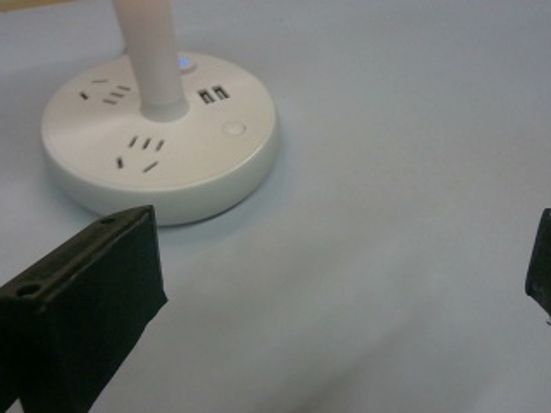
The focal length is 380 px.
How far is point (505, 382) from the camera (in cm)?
15.6
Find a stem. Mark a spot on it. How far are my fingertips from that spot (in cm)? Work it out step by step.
Where the fingertips would meet: pixel (340, 231), depth ≈ 11.4 cm
Stem: pixel (150, 52), depth ≈ 16.1 cm
Ahead = object depth - fingertip depth = 16.1 - 11.4 = 4.7 cm
Right of the fingertips ≈ -7.8 cm
Down from the fingertips ≈ -7.4 cm
Distance = sqrt(ahead^2 + right^2 + down^2) = sqrt(4.7^2 + (-7.8)^2 + (-7.4)^2) = 11.7 cm
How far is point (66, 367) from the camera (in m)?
0.060
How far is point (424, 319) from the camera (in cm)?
17.0
